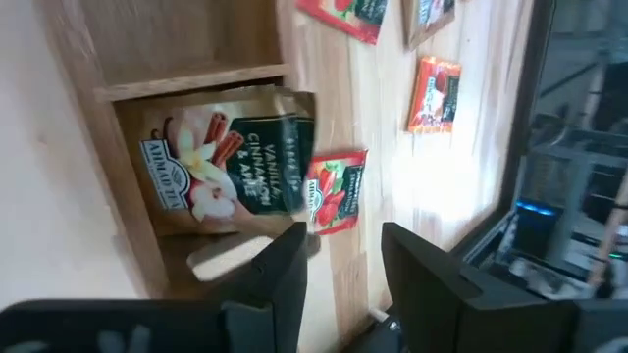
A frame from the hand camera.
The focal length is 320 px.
The vanilla sachet near <227, 162>, left of the hand or right of it?
Answer:
left
how far do I still have to push forward to be even with the vanilla sachet near <227, 162>
Report lengths in inches. A rough figure will do.
Answer:
1 in
